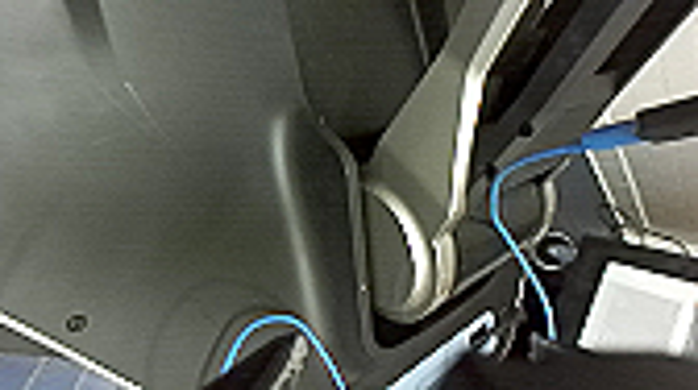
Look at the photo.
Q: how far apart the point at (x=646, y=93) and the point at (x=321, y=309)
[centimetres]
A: 96.4 centimetres
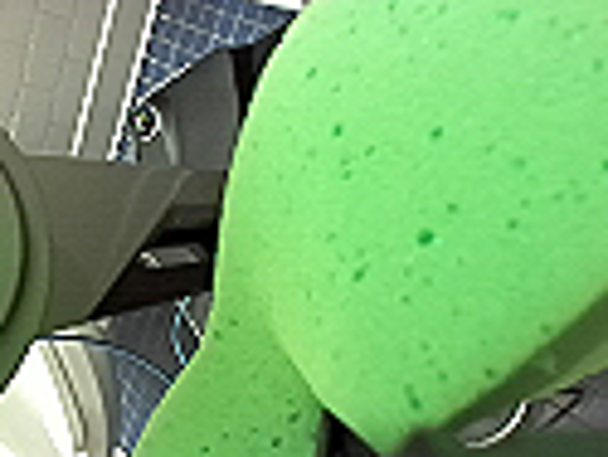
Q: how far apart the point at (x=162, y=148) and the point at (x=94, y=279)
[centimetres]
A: 50.5 centimetres
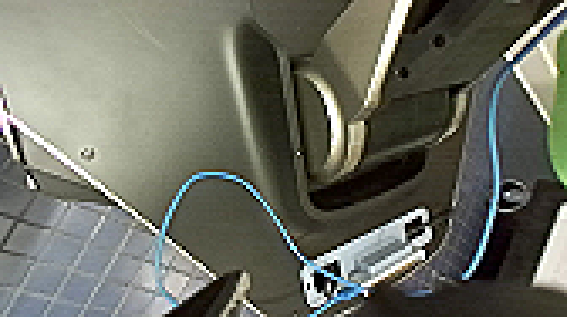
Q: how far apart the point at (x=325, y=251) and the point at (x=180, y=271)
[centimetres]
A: 37.5 centimetres
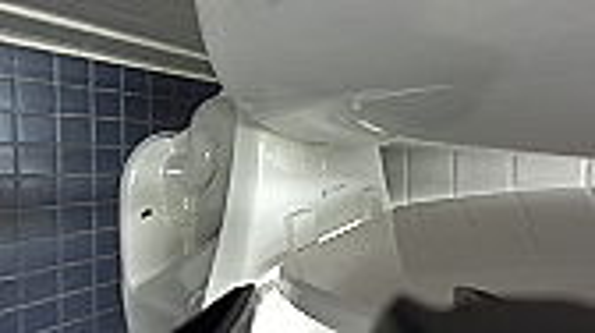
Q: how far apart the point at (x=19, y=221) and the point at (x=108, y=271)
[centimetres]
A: 17.0 centimetres
